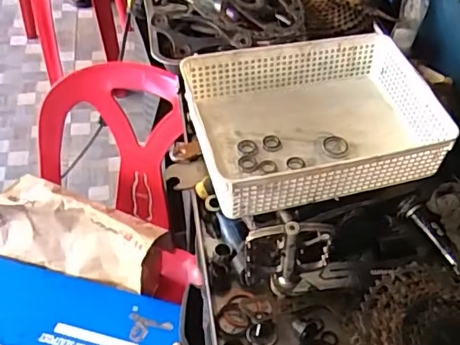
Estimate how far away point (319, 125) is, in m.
0.719
